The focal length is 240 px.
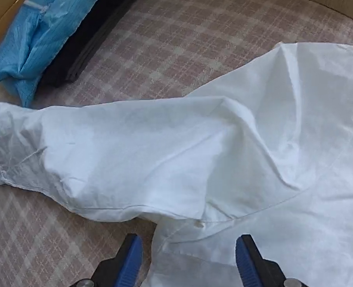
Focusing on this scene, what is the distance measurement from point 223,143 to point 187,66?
0.399 ft

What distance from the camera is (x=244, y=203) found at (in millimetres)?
140

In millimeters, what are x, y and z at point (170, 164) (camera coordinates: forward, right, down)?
(151, -3, 13)

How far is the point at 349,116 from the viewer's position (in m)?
0.139

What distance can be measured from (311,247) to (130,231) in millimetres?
149

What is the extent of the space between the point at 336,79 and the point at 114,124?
0.177 metres

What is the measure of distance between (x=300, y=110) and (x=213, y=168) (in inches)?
3.00

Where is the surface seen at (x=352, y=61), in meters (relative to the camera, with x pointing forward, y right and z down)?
(0.147, 0.140, -0.073)

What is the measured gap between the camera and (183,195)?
5.67 inches

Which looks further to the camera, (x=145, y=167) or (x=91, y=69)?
(x=91, y=69)

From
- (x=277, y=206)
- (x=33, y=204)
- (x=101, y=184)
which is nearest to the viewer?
(x=277, y=206)

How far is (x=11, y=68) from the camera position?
273 mm

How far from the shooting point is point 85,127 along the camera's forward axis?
190mm

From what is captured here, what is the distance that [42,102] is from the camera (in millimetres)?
314

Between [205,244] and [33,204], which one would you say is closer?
[205,244]

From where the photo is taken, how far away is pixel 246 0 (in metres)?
0.254

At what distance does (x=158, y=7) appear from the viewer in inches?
11.85
